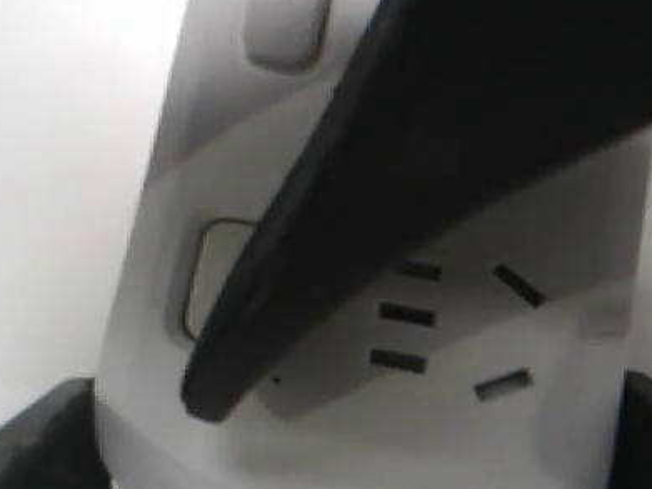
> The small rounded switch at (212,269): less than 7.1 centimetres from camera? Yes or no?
no
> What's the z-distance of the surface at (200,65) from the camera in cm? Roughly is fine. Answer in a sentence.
The depth of the surface at (200,65) is 12 centimetres.
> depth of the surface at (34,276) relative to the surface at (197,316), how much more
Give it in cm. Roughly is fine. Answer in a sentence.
The depth of the surface at (34,276) exceeds that of the surface at (197,316) by 4 centimetres.
